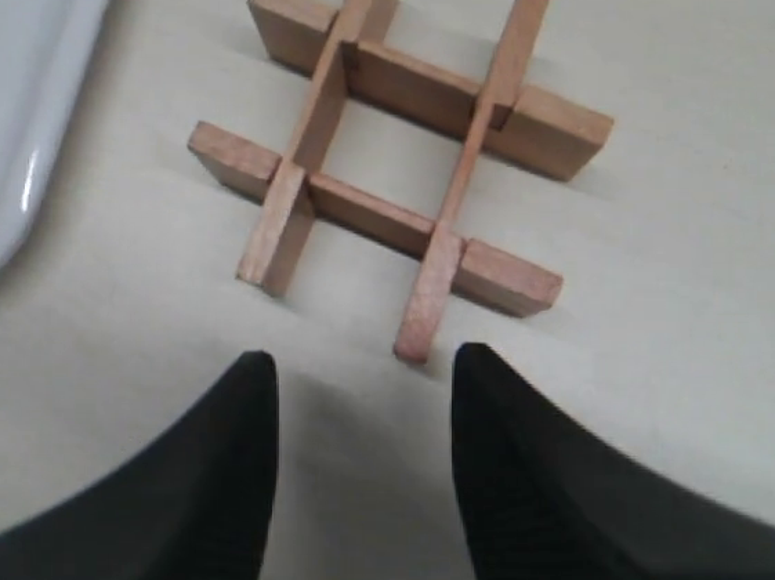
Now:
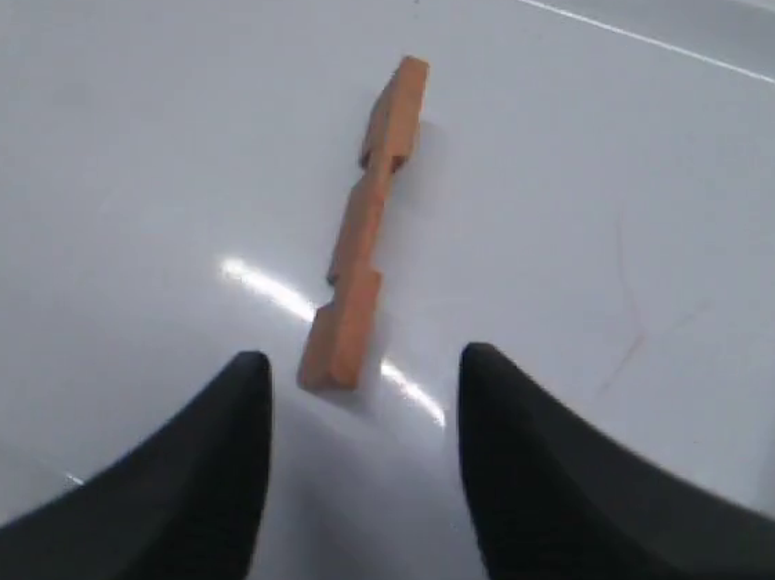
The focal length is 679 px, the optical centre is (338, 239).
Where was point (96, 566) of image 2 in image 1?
on the gripper
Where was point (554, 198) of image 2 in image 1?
out of view
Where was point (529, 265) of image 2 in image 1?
out of view
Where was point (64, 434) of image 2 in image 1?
out of view
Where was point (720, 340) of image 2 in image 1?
out of view
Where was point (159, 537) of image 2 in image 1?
on the gripper
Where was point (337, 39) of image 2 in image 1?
out of view
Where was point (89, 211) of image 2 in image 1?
out of view
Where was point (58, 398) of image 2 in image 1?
out of view
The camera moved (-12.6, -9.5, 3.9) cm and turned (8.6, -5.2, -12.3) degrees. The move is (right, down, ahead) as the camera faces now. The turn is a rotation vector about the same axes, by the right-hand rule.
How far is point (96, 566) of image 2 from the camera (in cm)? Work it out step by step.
In image 1: it moves with the camera, so can't triangulate
Depth by eye ≈ 5.5 cm
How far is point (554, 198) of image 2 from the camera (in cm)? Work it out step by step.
In image 1: out of view, so can't triangulate
Depth by eye ≈ 16.6 cm
